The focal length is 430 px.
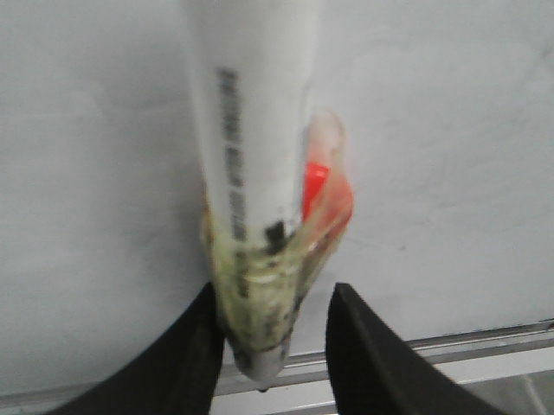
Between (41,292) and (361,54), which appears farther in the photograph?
(41,292)

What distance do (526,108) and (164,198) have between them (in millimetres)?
80

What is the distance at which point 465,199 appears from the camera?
11.1cm

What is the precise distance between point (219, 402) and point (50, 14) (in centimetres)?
19.4

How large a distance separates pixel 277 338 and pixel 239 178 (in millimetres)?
45

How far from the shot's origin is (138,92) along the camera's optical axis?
2.89 inches

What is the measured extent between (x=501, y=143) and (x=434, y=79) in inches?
1.12

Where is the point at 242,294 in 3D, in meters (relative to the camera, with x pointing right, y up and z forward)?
(-0.006, -0.019, 0.077)

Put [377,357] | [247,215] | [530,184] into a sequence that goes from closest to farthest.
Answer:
[247,215] < [377,357] < [530,184]

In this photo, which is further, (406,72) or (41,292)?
(41,292)

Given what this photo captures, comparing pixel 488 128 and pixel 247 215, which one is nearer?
pixel 247 215

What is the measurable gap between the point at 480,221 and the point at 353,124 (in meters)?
0.057

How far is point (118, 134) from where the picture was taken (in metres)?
0.080

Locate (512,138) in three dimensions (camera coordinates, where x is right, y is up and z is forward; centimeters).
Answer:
(5.3, 1.2, 9.7)

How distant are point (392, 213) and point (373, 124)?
0.033 meters

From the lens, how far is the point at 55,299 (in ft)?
0.391

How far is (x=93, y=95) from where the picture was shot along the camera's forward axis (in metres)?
0.073

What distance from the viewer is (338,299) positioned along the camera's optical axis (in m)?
0.117

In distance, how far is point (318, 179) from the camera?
0.083 metres

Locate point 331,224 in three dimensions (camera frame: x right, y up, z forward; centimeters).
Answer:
(1.1, -0.7, 9.0)

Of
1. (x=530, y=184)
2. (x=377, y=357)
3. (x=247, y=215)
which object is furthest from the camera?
(x=530, y=184)

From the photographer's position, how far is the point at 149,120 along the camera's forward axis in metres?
0.078

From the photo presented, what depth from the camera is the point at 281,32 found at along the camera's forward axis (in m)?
0.050
